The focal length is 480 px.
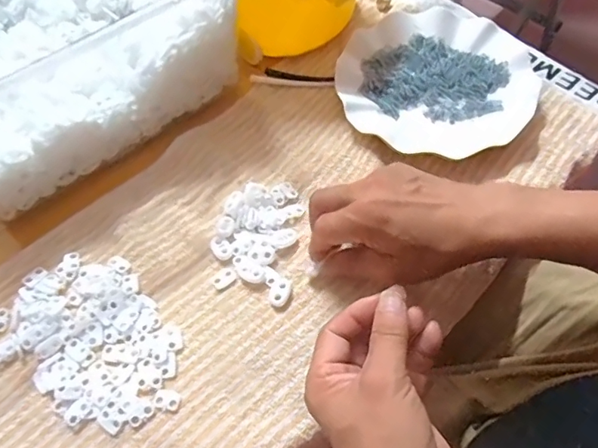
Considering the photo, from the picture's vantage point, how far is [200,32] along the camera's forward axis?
0.393 metres

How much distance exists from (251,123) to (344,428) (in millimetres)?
291

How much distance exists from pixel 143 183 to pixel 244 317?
15.9 centimetres

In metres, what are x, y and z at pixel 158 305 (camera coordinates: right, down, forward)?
(-0.111, 0.064, 0.378)

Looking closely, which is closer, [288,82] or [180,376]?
[180,376]

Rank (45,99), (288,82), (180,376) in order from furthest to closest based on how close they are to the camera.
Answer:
(288,82)
(45,99)
(180,376)

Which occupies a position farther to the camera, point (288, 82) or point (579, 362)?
point (288, 82)

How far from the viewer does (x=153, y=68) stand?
0.397m

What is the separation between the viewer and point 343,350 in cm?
31.0

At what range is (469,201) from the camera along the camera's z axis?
1.065 feet

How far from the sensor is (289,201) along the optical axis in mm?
417

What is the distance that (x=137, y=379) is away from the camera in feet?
1.149

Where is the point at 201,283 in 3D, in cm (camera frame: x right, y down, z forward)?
(-7.8, 4.8, 38.7)

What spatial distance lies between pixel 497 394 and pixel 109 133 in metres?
0.385

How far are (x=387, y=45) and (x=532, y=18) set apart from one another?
996 mm

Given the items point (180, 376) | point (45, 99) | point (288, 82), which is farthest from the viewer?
point (288, 82)

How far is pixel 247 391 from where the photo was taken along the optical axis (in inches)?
13.63

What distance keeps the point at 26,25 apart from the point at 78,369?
332 mm

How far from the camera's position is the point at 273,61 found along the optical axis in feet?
1.640

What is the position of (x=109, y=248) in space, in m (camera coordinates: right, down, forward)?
(-0.160, 0.021, 0.407)

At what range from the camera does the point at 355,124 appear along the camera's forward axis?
17.03 inches

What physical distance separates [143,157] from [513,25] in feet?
3.803

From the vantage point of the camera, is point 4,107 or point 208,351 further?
point 4,107
